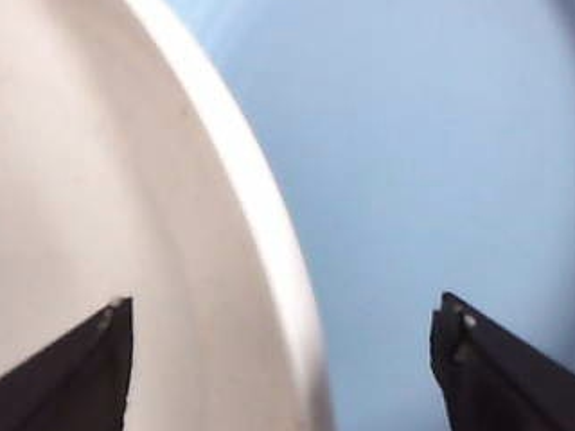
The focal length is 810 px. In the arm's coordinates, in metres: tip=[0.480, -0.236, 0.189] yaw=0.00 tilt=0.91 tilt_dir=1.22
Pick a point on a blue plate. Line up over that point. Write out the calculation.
Blue plate: at (469, 160)
Spot straight below the gripper: (285, 324)
Gap right in the picture ≈ 0.080 m
Gap up in the picture ≈ 0.069 m
Picture right, in the arm's axes = (cos(yaw), sin(yaw)) = (cos(0.00), sin(0.00)) = (1.000, 0.000)
Picture up, in the arm's axes = (-sin(yaw), cos(yaw)) = (0.000, 1.000)
Move = gap right × picture right + gap up × picture up = 0.080 × (1.000, 0.000) + 0.069 × (0.000, 1.000) = (0.080, 0.069) m
New position = tip + move = (0.480, -0.236) + (0.080, 0.069) = (0.560, -0.167) m
Length of the move = √(0.080² + 0.069²) = 0.106 m
Lined up before the move (within 0.02 m)? 0.106 ≥ 0.02, so no
